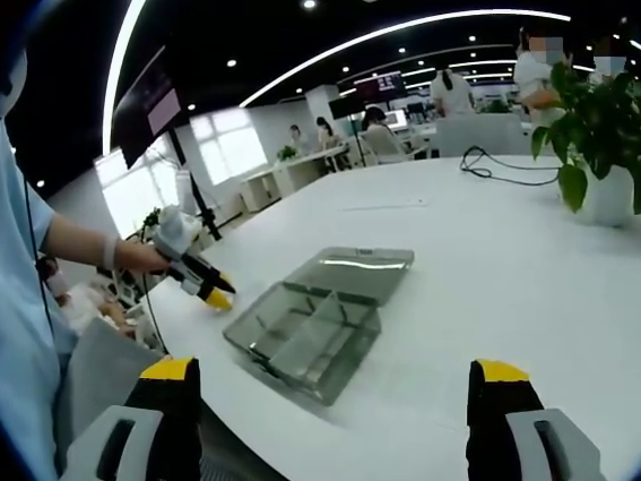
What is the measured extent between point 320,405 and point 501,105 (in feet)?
10.54

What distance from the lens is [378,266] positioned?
0.33 meters

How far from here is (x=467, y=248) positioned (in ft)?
1.07

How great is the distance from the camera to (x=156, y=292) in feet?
2.08

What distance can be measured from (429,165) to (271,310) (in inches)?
34.32

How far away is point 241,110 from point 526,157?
5760 mm

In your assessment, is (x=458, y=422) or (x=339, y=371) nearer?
(x=458, y=422)

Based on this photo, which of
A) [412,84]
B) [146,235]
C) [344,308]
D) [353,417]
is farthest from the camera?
[412,84]

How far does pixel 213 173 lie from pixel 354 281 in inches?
201.32

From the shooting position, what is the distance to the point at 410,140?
96.48 inches

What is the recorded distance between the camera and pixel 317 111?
213.16 inches

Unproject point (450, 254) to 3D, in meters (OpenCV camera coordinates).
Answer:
(0.200, 0.019, 0.330)

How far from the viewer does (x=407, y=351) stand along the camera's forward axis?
0.21 metres

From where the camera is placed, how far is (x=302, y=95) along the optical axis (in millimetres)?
5591

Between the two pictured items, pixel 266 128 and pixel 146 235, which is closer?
pixel 146 235

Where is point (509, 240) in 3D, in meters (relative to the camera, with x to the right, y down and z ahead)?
(0.303, -0.006, 0.298)

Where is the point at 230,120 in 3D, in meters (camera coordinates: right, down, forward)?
(-2.105, -2.778, 4.760)

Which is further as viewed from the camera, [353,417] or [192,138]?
[192,138]

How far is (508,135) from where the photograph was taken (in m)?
0.75

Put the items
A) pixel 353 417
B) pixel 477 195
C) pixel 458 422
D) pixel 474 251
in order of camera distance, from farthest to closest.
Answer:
pixel 477 195 > pixel 474 251 > pixel 353 417 > pixel 458 422

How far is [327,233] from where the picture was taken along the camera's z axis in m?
0.56

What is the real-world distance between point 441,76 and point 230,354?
243.9cm

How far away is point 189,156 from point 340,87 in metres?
3.99
